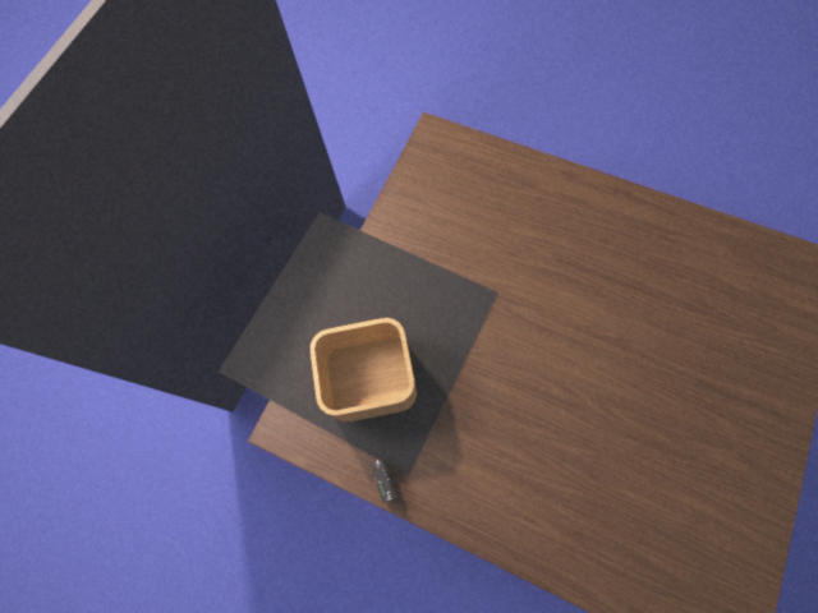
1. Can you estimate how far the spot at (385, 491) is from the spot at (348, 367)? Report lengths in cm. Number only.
24.4
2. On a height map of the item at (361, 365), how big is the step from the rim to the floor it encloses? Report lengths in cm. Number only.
11.1
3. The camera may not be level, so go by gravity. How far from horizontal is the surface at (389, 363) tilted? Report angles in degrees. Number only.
0
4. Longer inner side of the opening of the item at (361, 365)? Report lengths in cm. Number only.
15.4
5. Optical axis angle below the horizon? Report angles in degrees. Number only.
71
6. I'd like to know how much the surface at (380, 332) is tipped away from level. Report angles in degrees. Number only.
90
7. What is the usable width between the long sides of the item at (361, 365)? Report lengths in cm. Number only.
13.8
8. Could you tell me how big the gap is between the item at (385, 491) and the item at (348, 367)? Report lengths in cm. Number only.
8.0
